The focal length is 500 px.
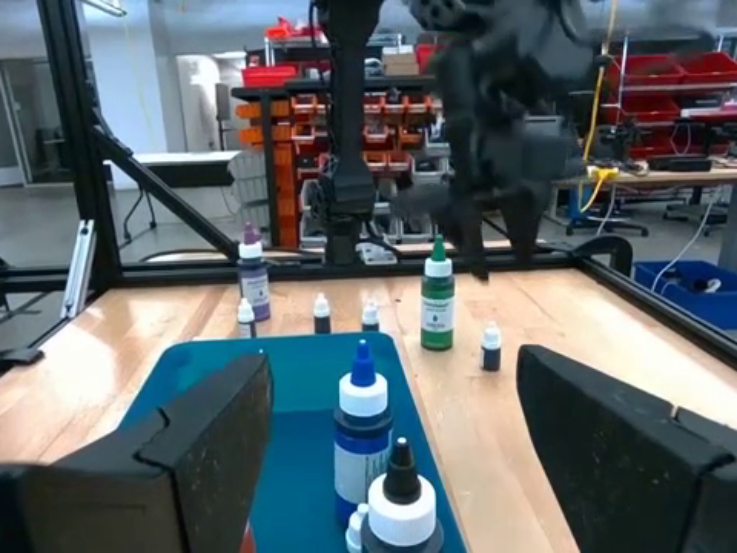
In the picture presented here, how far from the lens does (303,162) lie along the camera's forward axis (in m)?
2.45

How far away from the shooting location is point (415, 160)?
2.26 metres

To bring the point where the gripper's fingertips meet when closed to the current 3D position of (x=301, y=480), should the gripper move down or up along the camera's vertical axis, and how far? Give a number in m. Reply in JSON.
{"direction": "down", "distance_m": 0.126}

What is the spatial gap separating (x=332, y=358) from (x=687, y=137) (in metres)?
4.00

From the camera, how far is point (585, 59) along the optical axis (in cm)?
38.1

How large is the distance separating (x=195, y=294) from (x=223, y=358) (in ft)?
1.13

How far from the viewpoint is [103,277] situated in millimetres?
741

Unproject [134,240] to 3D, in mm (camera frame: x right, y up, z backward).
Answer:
(-1721, 265, -3573)

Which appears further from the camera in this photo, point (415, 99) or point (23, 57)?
point (23, 57)

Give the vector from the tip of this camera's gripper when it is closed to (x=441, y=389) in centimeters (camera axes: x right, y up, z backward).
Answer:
(6.1, -8.6, -35.6)

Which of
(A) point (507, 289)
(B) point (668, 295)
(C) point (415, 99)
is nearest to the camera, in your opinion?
(A) point (507, 289)

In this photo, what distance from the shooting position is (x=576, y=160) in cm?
42.8

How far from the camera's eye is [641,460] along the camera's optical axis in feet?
0.23

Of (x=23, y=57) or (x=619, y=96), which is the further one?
(x=23, y=57)

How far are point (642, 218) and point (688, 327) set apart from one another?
3761 mm

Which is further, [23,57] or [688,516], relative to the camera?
[23,57]

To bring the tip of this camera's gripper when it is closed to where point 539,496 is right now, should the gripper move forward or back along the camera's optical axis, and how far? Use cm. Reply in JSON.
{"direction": "forward", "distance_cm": 22.5}

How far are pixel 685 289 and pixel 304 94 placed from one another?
81.79 inches

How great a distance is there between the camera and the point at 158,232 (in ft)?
12.16

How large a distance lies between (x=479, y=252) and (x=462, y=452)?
6.91 inches

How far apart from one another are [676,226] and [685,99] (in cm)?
90.7

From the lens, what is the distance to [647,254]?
3168 mm

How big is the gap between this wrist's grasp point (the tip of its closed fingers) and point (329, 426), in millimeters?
322

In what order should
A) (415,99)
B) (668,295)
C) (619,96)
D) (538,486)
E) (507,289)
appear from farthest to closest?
1. (619,96)
2. (668,295)
3. (415,99)
4. (507,289)
5. (538,486)

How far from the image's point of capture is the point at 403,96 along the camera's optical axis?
2195 mm

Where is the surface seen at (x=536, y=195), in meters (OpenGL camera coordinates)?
(0.144, 0.069, -0.434)

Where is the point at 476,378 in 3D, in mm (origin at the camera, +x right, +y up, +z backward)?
(103, -98, -482)
